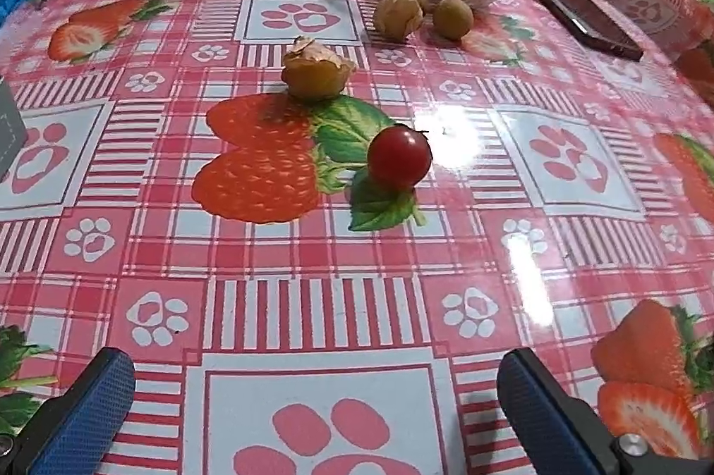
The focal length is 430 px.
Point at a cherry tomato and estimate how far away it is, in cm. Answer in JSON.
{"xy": [398, 160], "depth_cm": 14.8}
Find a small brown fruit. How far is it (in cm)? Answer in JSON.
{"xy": [398, 17], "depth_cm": 21.5}
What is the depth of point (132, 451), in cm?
9.7
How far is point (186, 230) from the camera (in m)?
0.142
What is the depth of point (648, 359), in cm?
11.9
